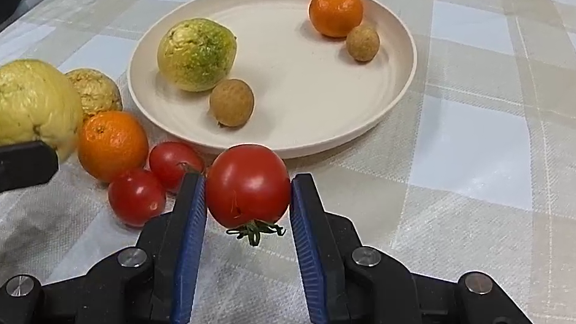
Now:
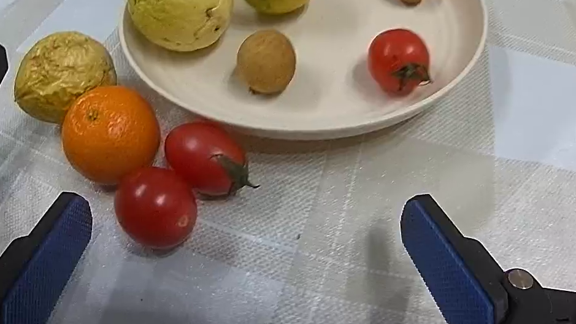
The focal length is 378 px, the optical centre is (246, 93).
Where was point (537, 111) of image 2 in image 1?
[459, 150]
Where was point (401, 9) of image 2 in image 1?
[353, 66]
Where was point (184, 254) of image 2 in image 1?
hidden
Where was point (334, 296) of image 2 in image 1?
[256, 272]
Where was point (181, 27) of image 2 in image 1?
[172, 72]
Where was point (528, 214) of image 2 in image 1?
[431, 231]
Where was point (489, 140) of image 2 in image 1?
[406, 171]
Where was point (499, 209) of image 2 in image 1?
[402, 225]
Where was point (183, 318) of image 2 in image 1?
hidden
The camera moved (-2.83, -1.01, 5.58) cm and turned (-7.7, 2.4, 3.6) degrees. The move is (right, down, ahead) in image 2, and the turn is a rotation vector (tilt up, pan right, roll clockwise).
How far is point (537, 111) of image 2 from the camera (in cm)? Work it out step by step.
Match in image 1: (459, 150)
Lens distortion: too large to triangulate
Estimated depth ~ 14.9 cm
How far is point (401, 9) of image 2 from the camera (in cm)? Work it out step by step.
Match in image 1: (353, 66)
Lens distortion: too large to triangulate
Estimated depth ~ 20.5 cm
